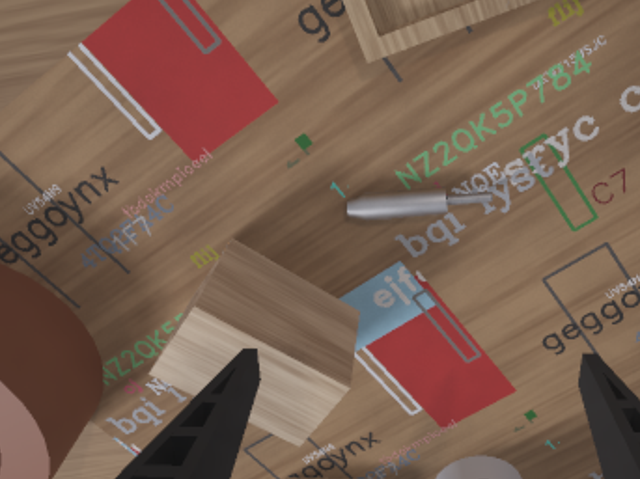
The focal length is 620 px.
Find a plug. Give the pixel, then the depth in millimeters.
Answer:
[409,204], 232 millimeters

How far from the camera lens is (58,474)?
1.115 feet

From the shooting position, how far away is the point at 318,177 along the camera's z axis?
0.243m

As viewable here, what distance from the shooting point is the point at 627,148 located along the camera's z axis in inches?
8.64

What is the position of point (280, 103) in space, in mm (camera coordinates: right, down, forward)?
(-13, -50, 231)

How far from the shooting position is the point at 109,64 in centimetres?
23.3

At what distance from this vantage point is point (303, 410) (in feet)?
0.772

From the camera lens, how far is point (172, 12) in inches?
8.70

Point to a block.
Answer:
(282, 332)

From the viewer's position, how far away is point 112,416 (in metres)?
0.316

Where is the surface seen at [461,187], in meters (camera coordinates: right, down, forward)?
(0.056, -0.021, 0.237)

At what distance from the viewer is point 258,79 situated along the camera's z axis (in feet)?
0.748
